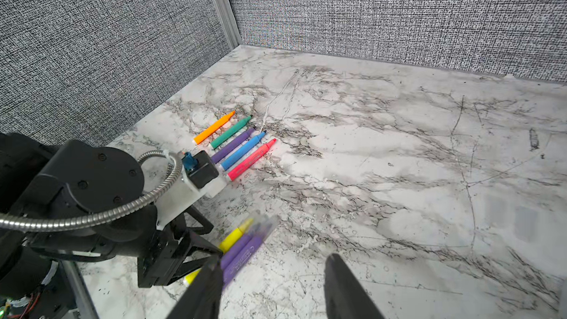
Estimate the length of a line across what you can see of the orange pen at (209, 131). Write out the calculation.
Actual size ≈ 11.8 cm
Opposite edges: (195, 142), (235, 111)
Size in pixels = sqrt((235 - 195)^2 + (142 - 111)^2) = 51 px
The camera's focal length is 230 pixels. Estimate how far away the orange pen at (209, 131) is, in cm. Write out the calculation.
Distance = focal length * actual size / size in pixels = 230 * 11.8 / 51 = 53.2 cm
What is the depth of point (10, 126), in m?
0.544
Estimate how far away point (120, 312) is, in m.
0.327
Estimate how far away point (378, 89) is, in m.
0.515
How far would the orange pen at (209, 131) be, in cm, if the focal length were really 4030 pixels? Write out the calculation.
Distance = focal length * actual size / size in pixels = 4030 * 11.8 / 51 = 932.4 cm
